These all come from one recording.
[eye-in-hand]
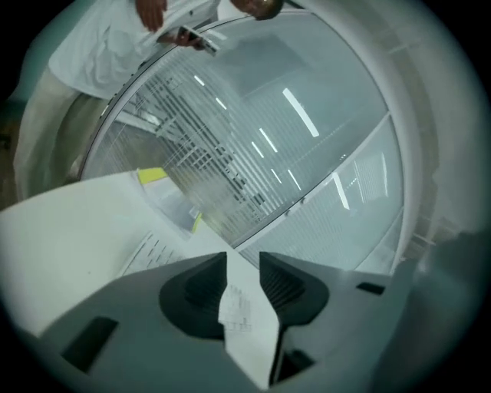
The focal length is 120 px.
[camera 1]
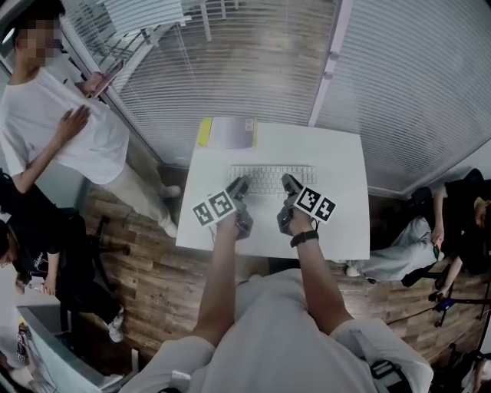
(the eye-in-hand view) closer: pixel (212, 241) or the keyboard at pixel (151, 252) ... keyboard at pixel (151, 252)
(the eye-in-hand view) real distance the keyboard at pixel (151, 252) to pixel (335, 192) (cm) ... 76
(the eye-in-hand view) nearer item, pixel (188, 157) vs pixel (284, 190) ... pixel (188, 157)
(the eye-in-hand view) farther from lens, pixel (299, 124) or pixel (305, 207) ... pixel (305, 207)
